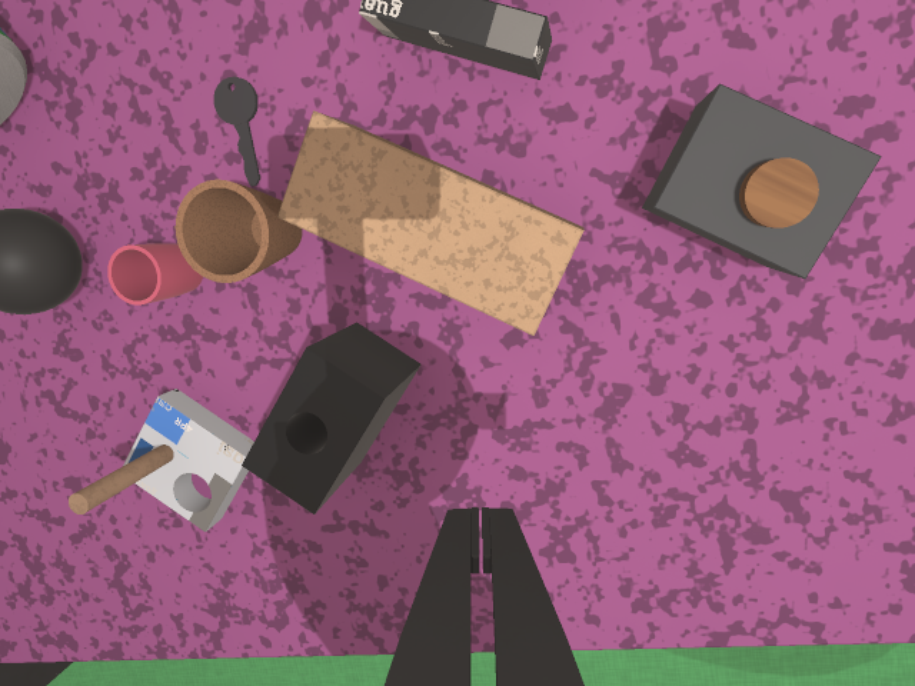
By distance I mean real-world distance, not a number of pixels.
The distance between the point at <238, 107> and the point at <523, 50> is 156 mm.
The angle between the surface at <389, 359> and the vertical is 0 degrees.
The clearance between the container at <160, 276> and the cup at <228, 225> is 25 mm.
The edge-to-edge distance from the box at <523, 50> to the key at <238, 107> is 74 mm.
